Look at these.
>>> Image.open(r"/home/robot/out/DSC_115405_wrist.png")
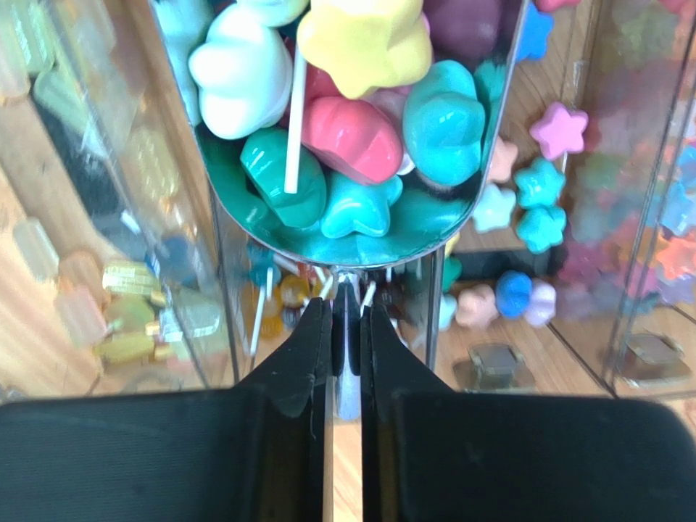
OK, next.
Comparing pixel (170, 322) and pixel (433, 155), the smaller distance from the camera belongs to pixel (433, 155).
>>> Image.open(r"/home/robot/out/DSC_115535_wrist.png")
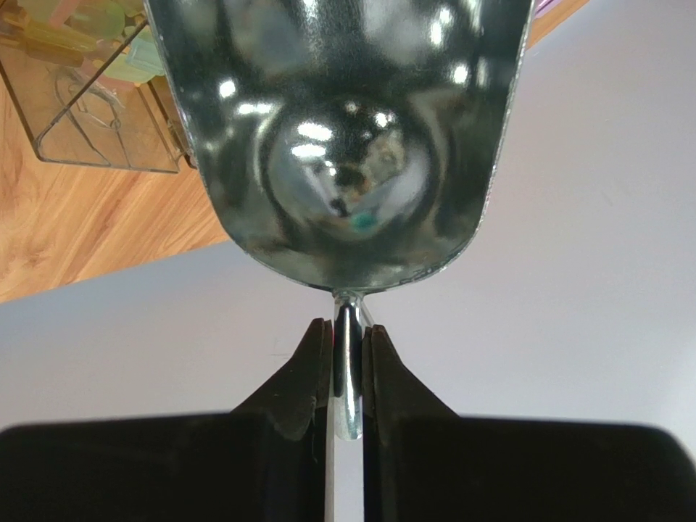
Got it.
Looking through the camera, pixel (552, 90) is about 61.2 cm away.
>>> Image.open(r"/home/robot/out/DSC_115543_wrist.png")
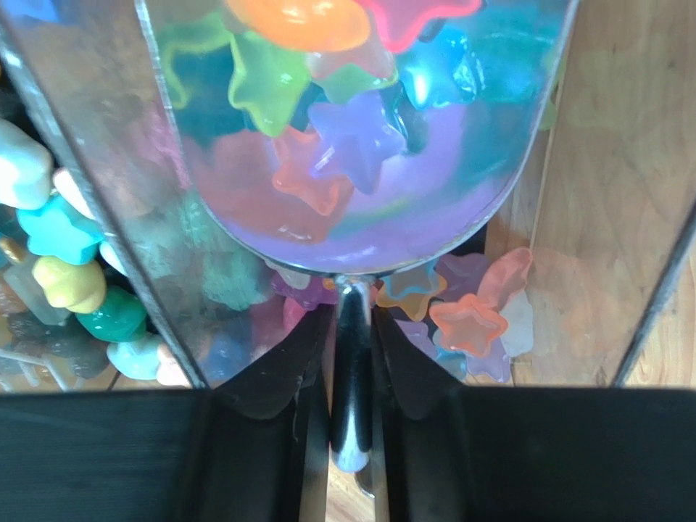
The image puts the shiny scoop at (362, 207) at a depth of 10.9 cm.
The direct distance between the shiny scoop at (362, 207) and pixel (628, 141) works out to 6.8 cm.
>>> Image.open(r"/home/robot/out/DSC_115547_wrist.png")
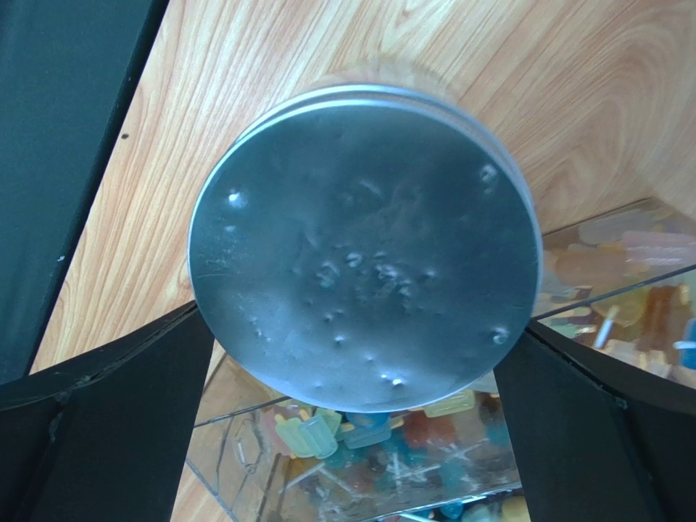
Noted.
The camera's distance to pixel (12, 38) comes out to 19.2 cm.
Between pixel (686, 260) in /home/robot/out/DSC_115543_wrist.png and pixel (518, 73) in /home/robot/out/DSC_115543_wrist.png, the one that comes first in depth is pixel (518, 73) in /home/robot/out/DSC_115543_wrist.png.
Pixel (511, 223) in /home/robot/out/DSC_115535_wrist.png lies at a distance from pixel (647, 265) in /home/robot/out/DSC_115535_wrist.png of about 17.8 cm.
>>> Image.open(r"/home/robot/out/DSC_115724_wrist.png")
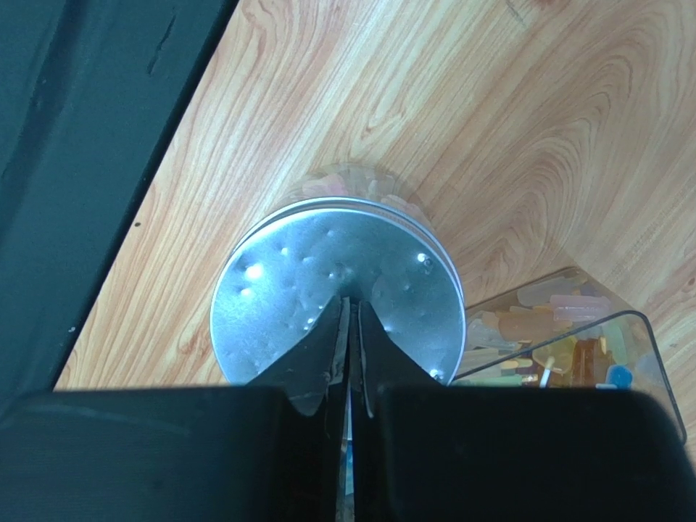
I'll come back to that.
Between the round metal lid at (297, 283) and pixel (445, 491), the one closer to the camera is pixel (445, 491).
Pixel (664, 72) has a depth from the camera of 21.4 cm.
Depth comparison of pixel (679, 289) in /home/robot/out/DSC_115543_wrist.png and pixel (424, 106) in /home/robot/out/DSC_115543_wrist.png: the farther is pixel (679, 289) in /home/robot/out/DSC_115543_wrist.png.
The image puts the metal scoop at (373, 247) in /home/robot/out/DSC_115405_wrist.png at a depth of 11.5 cm.
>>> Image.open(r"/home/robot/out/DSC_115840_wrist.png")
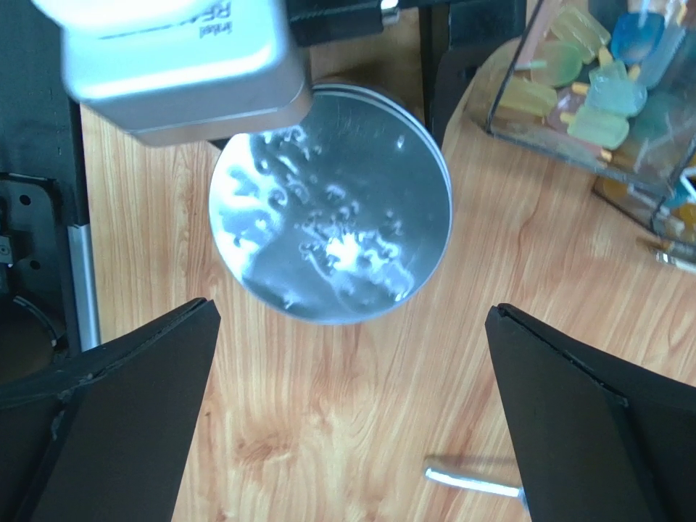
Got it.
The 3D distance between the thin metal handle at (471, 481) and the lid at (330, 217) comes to 26.9 cm.
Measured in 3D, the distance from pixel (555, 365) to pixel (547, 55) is 17.7 cm.
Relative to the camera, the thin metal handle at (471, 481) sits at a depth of 34.0 cm.
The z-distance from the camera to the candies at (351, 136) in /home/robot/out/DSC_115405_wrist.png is 10.3 cm.
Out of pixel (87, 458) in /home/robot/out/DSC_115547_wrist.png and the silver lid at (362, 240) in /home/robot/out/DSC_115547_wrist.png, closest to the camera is pixel (87, 458) in /home/robot/out/DSC_115547_wrist.png.
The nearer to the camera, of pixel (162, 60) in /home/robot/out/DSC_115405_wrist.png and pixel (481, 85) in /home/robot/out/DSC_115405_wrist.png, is pixel (481, 85) in /home/robot/out/DSC_115405_wrist.png.
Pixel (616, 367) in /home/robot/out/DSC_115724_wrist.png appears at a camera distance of 23.0 cm.
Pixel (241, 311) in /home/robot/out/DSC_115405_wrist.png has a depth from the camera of 22.9 cm.
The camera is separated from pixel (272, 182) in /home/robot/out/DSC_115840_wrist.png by 15.8 cm.
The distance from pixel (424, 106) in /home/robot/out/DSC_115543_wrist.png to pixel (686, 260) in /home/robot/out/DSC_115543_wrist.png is 9.7 cm.
